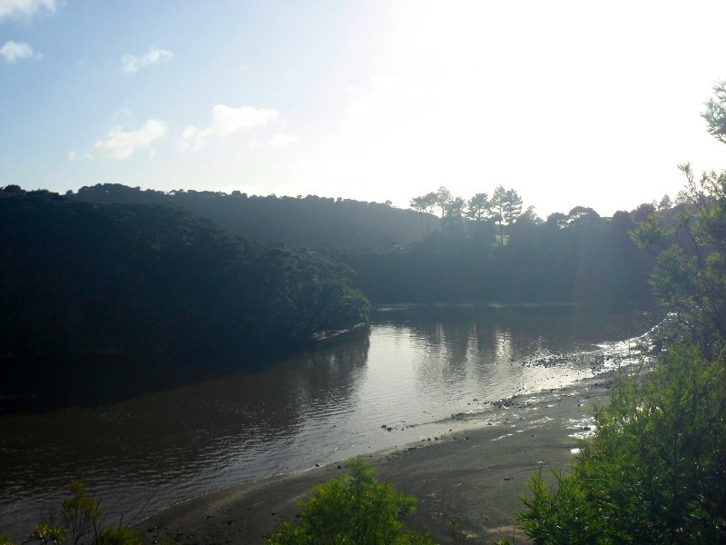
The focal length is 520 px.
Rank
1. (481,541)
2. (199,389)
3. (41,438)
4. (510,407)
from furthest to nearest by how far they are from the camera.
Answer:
(199,389), (510,407), (41,438), (481,541)

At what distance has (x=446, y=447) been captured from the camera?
27.7m

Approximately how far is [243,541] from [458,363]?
36.7 m

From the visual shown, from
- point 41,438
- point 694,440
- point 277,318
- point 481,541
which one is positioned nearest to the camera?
point 694,440

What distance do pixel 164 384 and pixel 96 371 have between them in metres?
10.7

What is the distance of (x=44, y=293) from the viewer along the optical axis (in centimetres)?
6000

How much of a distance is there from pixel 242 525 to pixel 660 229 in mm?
17723

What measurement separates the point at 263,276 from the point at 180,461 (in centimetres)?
4355

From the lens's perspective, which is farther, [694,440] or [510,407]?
[510,407]

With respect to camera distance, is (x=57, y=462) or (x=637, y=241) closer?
(x=637, y=241)

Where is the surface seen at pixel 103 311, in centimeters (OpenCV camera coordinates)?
(-3054, 455, 6153)

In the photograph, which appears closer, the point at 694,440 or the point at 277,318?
the point at 694,440

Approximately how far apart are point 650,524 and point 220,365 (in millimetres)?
49422

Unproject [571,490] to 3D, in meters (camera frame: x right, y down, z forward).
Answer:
(3.41, 3.56, 8.54)

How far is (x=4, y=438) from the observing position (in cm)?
3033

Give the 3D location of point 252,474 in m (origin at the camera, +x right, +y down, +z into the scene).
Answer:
(-5.37, 9.83, 25.41)

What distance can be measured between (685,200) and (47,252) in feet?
221

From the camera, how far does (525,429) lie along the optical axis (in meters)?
30.4

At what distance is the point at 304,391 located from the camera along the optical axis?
42031 millimetres

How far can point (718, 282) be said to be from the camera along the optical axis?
1418 centimetres

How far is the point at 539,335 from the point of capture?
6638 cm

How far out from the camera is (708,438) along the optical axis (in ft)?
26.7

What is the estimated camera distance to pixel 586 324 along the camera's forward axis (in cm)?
7406
